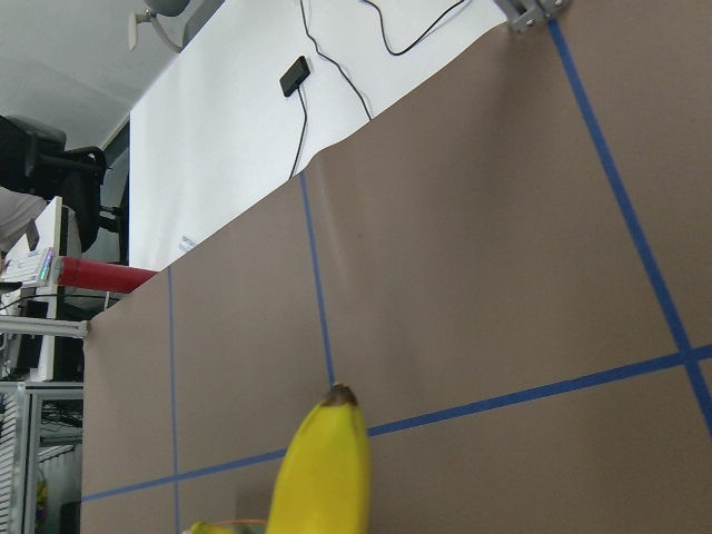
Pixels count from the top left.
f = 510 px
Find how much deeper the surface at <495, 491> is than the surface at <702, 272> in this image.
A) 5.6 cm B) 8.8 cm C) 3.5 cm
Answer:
B
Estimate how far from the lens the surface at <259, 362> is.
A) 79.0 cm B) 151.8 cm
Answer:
A
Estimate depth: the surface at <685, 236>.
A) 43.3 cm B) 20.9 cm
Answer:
A
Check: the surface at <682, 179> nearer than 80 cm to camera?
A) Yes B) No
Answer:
A
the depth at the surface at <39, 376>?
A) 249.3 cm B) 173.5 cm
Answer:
B
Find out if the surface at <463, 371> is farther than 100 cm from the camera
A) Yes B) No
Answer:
B
